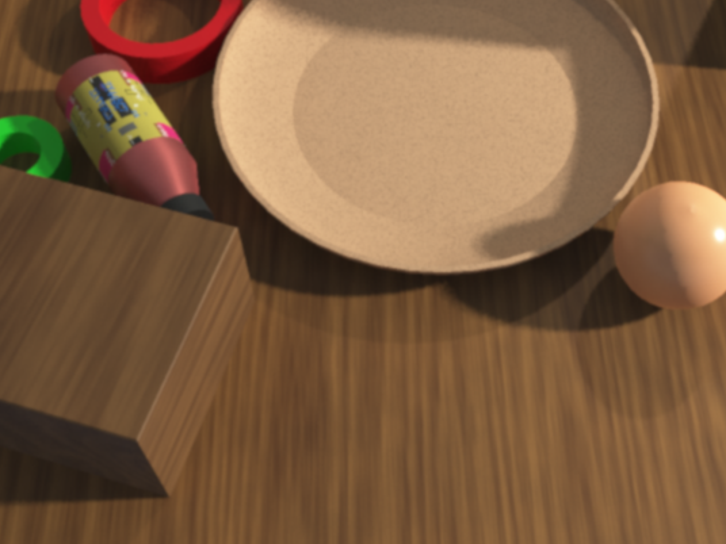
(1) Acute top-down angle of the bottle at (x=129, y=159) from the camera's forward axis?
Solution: 30°
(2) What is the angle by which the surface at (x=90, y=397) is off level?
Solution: 0°
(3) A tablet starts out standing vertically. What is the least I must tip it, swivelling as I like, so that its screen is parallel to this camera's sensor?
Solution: 60°
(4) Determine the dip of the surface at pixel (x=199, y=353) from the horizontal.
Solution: 90°
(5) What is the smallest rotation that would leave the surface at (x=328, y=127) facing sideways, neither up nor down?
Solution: 90°
